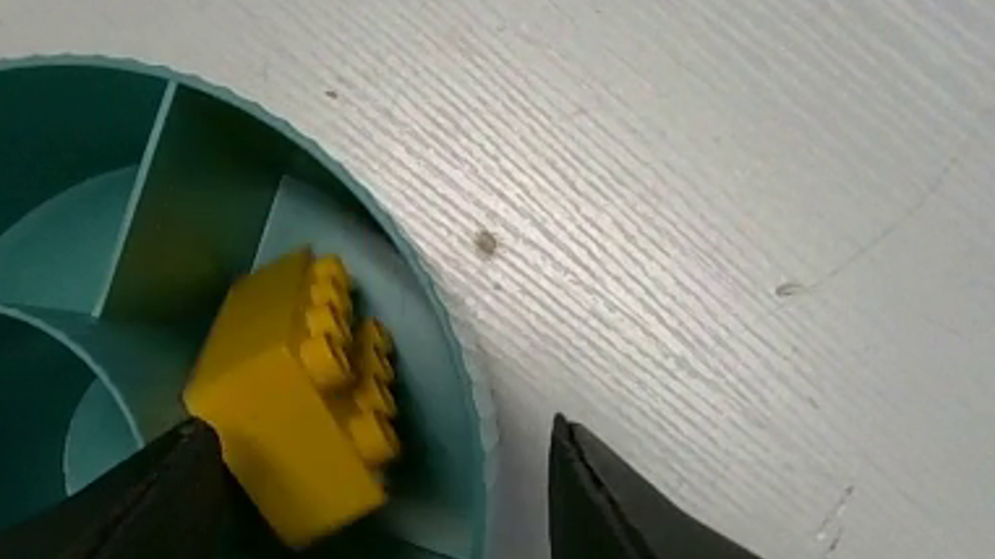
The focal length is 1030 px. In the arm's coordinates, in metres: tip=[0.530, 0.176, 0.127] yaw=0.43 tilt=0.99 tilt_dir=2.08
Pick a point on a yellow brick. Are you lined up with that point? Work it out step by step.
Yellow brick: pixel (288, 382)
Where the gripper would land if lowered straight down: (390, 444)
Error right in the image ≈ -0.013 m
Error up in the image ≈ 0.009 m
Image right, in the arm's axes = (cos(yaw), sin(yaw)) = (cos(0.43), sin(0.43)) = (0.909, 0.417)
Image up, in the arm's axes = (-sin(yaw), cos(yaw)) = (-0.417, 0.909)
Move = error right × image right + error up × image up = -0.013 × (0.909, 0.417) + 0.009 × (-0.417, 0.909) = (-0.016, 0.003) m
Goal = tip + move = (0.530, 0.176) + (-0.016, 0.003) = (0.514, 0.179) m
Length of the move = √((-0.016)² + 0.003²) = 0.016 m
Lined up (within 0.02 m)? 0.016 < 0.02, so yes
